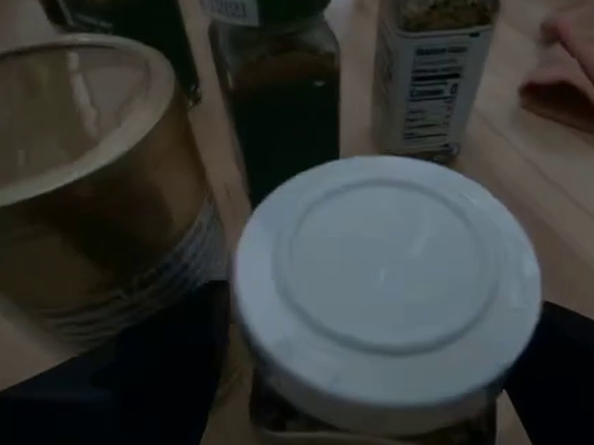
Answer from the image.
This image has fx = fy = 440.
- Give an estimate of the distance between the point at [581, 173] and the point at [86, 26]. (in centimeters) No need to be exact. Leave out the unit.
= 26
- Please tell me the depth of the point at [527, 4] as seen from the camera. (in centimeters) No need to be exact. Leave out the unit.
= 35
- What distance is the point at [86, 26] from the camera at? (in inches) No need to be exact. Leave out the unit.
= 9
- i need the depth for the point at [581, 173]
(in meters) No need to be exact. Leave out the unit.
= 0.22
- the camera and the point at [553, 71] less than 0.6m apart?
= Yes.
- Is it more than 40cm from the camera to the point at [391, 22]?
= No.
